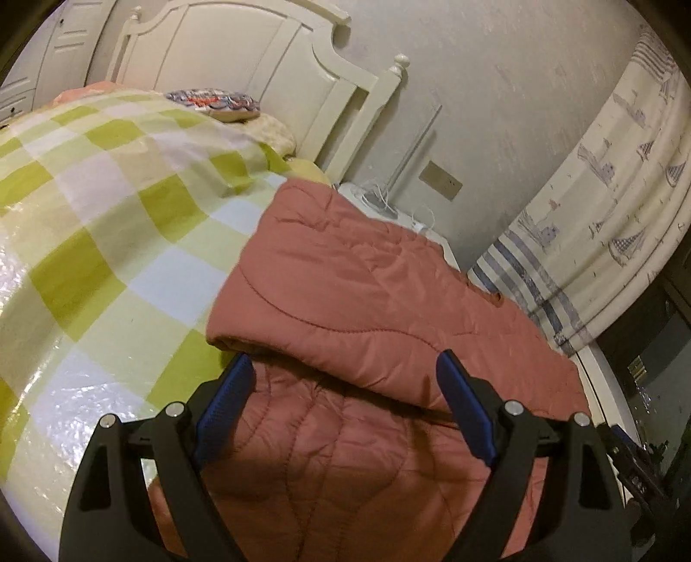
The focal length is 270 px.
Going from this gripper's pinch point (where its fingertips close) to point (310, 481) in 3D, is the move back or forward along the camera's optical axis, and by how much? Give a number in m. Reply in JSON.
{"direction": "back", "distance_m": 0.032}

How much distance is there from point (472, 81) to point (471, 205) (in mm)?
555

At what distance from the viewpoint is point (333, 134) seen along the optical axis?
92.4 centimetres

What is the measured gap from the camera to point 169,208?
192 millimetres

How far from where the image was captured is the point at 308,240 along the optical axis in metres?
0.176

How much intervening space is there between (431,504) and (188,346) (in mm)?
173

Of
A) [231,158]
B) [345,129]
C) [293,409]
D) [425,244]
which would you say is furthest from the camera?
[345,129]

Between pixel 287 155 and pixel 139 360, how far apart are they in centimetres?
95.6

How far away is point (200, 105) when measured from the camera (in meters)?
0.556

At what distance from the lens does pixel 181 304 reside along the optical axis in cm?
15.5

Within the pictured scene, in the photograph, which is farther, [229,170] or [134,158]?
[229,170]

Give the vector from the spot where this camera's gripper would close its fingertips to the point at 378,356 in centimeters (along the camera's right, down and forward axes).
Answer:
(1.9, 0.3, 0.7)

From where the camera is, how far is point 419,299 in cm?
19.4

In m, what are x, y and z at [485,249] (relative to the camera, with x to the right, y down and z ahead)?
(0.681, -0.171, 1.137)

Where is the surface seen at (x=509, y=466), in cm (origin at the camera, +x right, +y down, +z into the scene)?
(4.3, 4.6, 4.6)

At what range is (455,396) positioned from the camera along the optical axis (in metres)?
0.091

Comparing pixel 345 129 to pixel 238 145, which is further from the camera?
pixel 345 129

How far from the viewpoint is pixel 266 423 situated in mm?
106

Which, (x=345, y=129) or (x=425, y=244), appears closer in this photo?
(x=425, y=244)

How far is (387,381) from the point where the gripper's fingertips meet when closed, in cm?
3.0

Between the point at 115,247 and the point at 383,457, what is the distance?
0.222 meters

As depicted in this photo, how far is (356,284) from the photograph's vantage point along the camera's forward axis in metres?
0.165

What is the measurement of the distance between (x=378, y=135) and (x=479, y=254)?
72.2 centimetres

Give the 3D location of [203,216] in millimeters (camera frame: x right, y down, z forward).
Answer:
(-134, -66, 224)

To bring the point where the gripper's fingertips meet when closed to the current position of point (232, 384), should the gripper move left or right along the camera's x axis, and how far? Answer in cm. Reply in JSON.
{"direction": "left", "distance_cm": 4.1}

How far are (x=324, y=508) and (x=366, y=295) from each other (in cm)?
12.3

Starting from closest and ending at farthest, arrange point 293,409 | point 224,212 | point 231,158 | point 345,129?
point 293,409
point 224,212
point 231,158
point 345,129
